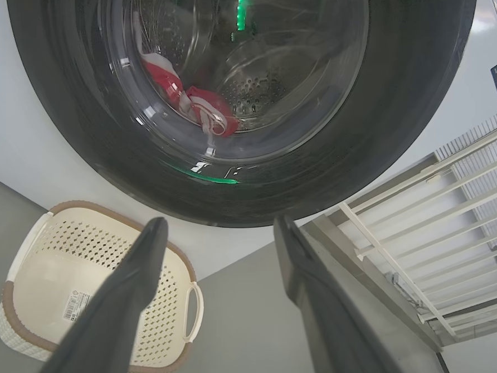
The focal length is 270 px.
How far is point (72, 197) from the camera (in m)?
0.486
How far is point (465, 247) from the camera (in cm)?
124.5
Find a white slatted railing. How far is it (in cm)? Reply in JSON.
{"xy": [476, 208], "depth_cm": 118.8}
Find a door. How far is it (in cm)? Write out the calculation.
Pixel: (86, 130)
Opposite edges: (43, 106), (438, 106)
Size in pixels = 438 - 43 = 395 px
True size ≈ 47.3 cm
Distance = focal length × true size / size in pixels = 270 × 47.3 / 395 = 32.3 cm
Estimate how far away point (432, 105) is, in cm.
29.9
